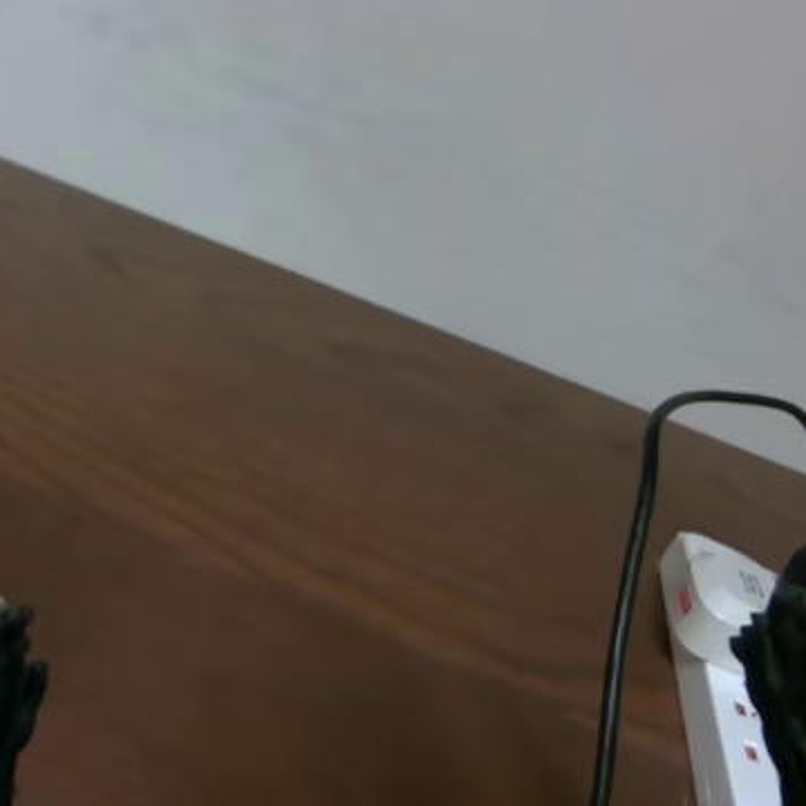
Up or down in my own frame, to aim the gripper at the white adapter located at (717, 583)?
Down.
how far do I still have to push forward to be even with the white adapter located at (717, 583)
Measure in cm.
19.8 cm.
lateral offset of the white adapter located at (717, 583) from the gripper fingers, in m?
Right 0.157 m.
